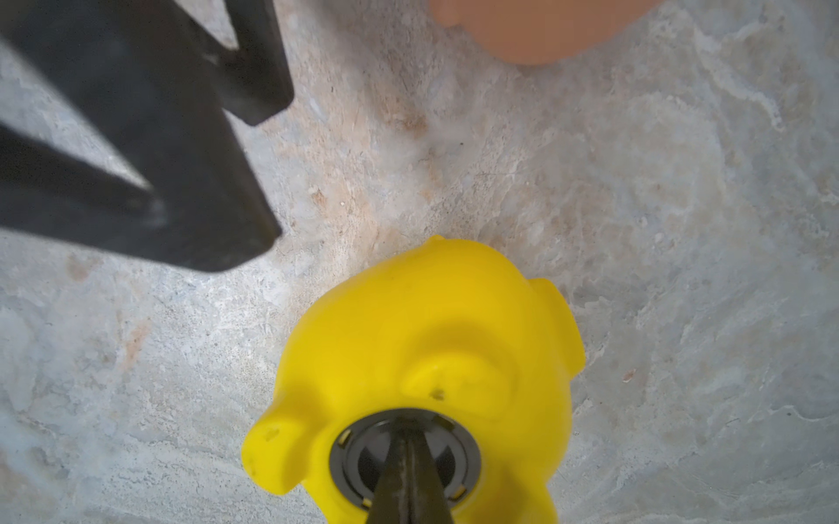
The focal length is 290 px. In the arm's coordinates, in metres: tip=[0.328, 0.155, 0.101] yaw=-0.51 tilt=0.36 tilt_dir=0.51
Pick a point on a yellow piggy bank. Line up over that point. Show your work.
Yellow piggy bank: at (441, 339)
Spot straight below the gripper: (379, 340)
Offset right in the image ≈ 0.007 m
Offset up in the image ≈ 0.037 m
Image right, in the arm's axes = (cos(yaw), sin(yaw)) = (cos(-0.51), sin(-0.51)) = (0.873, -0.488)
Image up, in the arm's axes = (-sin(yaw), cos(yaw)) = (0.488, 0.873)
Move = offset right * image right + offset up * image up = 0.007 * (0.873, -0.488) + 0.037 * (0.488, 0.873) = (0.024, 0.029) m
Goal = tip + move = (0.328, 0.155) + (0.024, 0.029) = (0.352, 0.184) m
Length of the move = sqrt(0.024^2 + 0.029^2) = 0.038 m
Lined up to begin with (within 0.02 m)? 0.038 >= 0.02, so no
